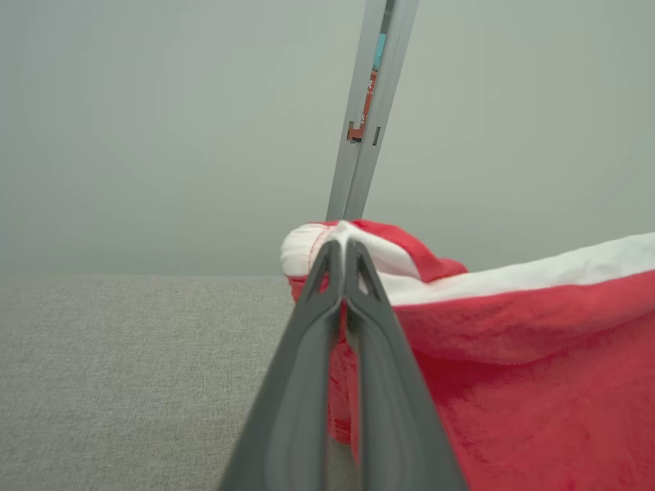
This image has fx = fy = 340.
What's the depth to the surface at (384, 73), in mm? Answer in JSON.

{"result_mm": 550}

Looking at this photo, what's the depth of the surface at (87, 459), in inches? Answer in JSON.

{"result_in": 7.6}

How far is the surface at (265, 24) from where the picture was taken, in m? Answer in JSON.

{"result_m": 0.479}

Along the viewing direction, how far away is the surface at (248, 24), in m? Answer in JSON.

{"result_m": 0.475}

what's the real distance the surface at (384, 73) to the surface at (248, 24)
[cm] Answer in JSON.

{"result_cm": 22.8}

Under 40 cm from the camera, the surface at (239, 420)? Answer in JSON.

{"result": true}

